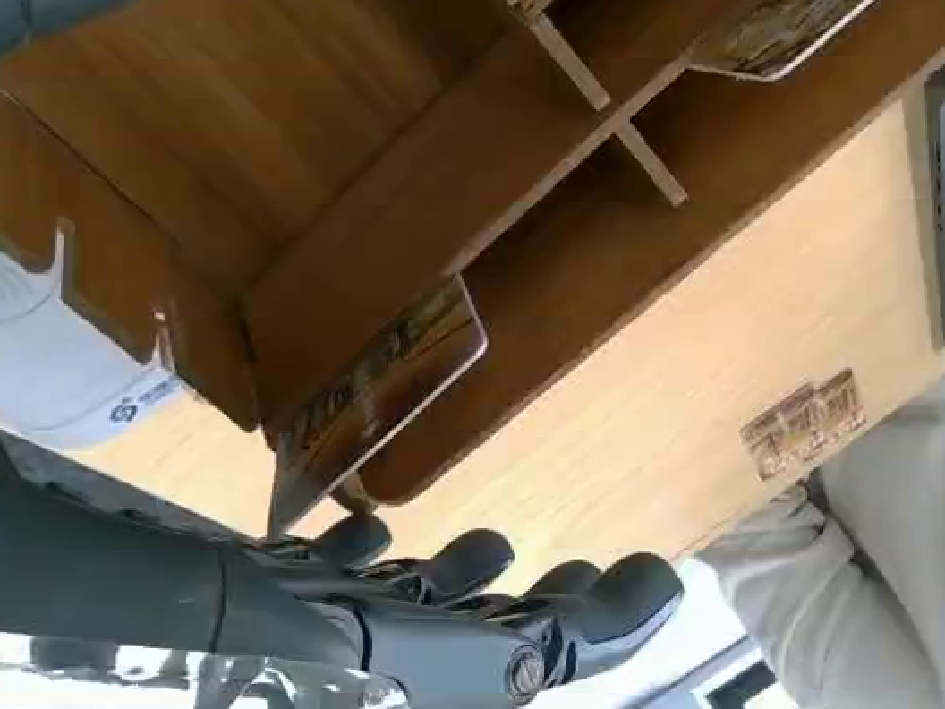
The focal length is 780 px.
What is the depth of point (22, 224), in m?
0.157
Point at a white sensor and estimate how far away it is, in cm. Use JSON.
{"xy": [38, 353], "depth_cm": 24.3}
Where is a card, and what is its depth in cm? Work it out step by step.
Pixel: (378, 392)
Endpoints: (274, 488), (473, 305)
Size in the image = √((473 − 274)² + (488 − 305)²) = 270 px
True size ≈ 5.6 cm
Depth = focal length × true size ÷ size in the image = 780 × 5.6 ÷ 270 = 16.2 cm
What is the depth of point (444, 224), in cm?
16.9
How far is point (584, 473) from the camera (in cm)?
46.9
